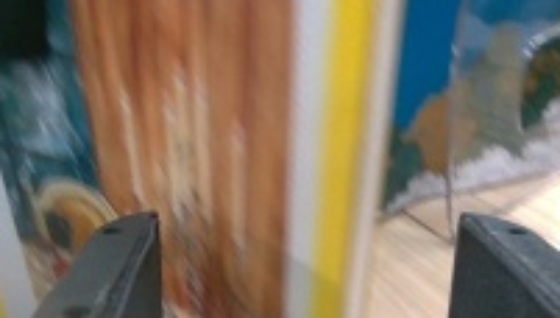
In the real scene, pixel (84, 43) and pixel (196, 1) are separated by 2.8 cm, point to point.
From where the picture was taken, pixel (254, 255) is about 12.0 cm away.
Measured from the camera, pixel (500, 235) is 9.1 cm away.
Pixel (291, 126) lies at roughly 10.5 cm from the camera.
